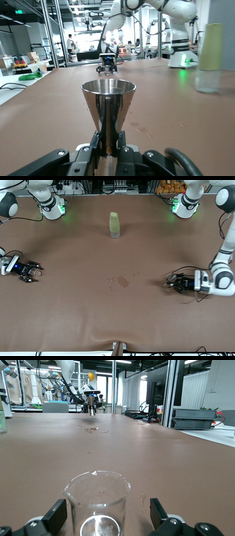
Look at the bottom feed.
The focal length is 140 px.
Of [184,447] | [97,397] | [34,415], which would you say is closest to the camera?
[184,447]

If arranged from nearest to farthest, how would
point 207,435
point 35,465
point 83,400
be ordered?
point 35,465
point 207,435
point 83,400

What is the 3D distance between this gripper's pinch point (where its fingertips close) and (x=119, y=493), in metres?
0.044

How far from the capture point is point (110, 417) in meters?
1.290

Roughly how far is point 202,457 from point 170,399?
0.463 m

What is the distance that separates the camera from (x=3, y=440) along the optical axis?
0.454 metres

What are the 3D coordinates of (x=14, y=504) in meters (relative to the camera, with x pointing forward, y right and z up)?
(0.177, -0.130, -0.070)

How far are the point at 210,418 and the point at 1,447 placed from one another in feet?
3.336

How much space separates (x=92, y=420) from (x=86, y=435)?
19.14 inches

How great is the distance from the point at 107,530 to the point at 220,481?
8.85 inches

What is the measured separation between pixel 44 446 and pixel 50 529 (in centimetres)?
34.2

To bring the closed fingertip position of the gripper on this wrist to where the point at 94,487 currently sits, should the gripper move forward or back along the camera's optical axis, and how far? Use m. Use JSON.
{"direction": "forward", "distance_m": 0.053}

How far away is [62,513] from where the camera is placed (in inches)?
5.41

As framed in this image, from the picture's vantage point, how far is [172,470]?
0.940 feet

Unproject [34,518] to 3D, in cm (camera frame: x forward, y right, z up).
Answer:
(14.1, -8.4, -7.0)

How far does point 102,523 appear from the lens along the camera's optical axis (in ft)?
0.493

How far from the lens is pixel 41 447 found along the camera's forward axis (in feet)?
1.307

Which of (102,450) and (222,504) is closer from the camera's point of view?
(222,504)

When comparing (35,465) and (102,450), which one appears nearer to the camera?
(35,465)

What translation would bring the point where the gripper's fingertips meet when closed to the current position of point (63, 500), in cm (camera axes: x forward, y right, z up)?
(-2.2, -4.4, 0.8)

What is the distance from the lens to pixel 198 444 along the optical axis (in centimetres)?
49.0

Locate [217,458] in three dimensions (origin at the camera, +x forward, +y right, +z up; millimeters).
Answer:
(363, 256, -25)

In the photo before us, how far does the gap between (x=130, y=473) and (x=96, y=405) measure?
711mm

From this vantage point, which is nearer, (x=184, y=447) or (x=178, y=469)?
(x=178, y=469)

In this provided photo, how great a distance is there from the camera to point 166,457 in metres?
0.354

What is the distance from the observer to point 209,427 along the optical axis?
0.879 metres

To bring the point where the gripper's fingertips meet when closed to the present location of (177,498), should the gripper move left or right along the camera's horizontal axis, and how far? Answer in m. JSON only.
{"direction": "right", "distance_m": 0.096}
